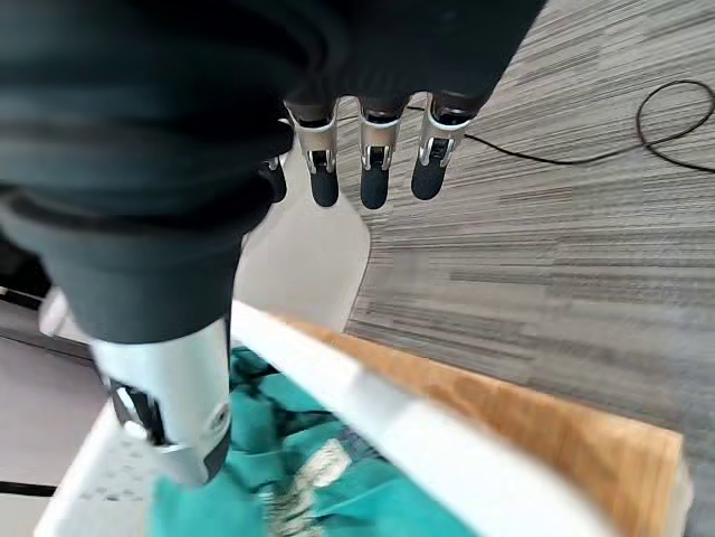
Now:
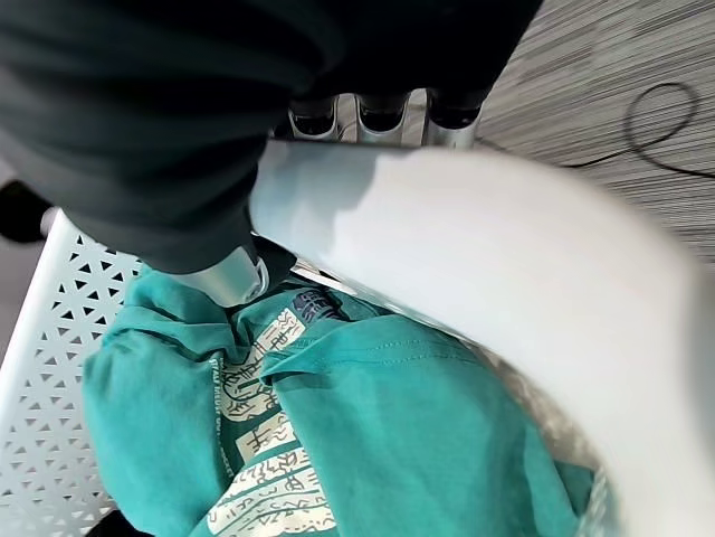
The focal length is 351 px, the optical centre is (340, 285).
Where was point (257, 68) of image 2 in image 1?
on the gripper
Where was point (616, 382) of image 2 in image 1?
out of view
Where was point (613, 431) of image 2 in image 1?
out of view
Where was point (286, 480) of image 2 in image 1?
out of view
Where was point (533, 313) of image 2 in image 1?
out of view
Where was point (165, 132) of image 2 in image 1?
on the gripper
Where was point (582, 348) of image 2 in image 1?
out of view
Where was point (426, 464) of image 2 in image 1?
out of view
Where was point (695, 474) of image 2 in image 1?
out of view
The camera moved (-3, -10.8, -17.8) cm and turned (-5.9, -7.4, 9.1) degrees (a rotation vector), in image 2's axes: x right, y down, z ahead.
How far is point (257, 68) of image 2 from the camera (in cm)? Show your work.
In image 1: it moves with the camera, so can't triangulate
Depth by eye ~ 5.2 cm
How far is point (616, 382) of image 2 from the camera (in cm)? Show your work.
In image 1: out of view, so can't triangulate
Depth by eye ~ 6.5 cm
